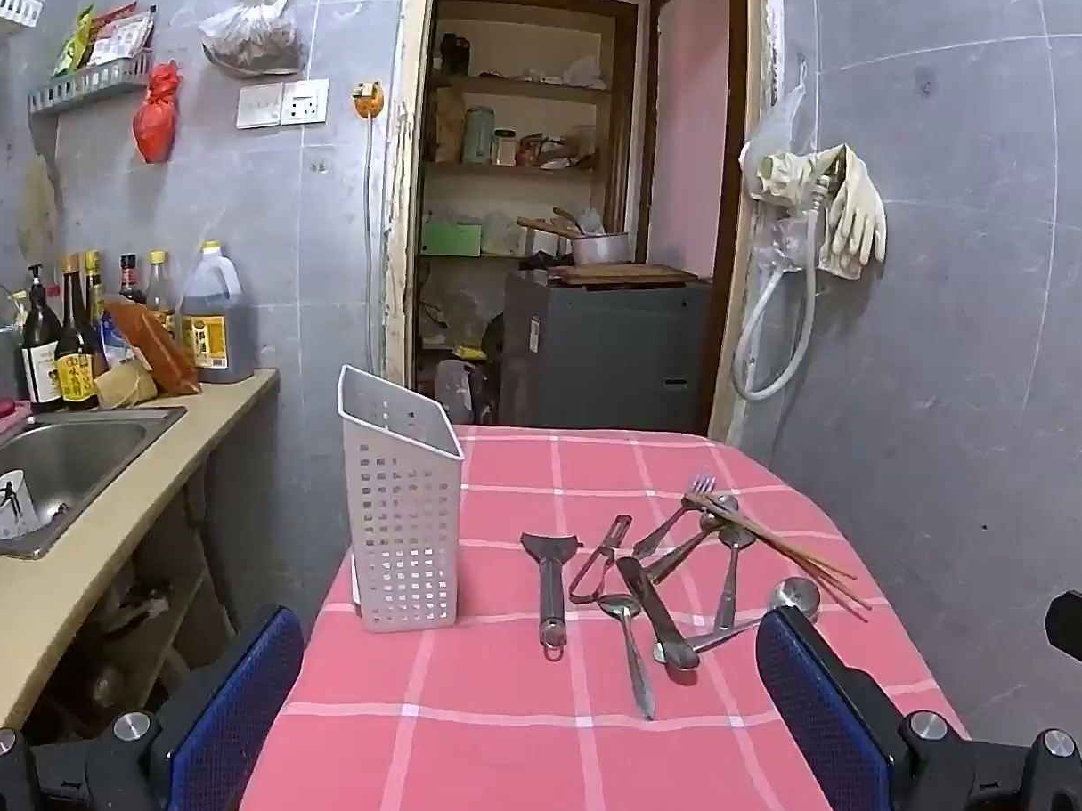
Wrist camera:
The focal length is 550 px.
**How far is the white perforated utensil caddy at (402, 449) away from the fork at (704, 481)? Tell me briefly.**
Roughly 15.8in in a straight line.

**Along whichever side is longest, how long is the white perforated utensil caddy at (402, 449)? Tell me briefly.**
7.2in end to end.

**How wide do my fingers need to spread to hold the white perforated utensil caddy at (402, 449)? Tell me briefly.**
Around 2.7in, I'd say.

**Estimate the distance between the camera and the fork. Answer in a sentence.**
I'd estimate 23.9in.

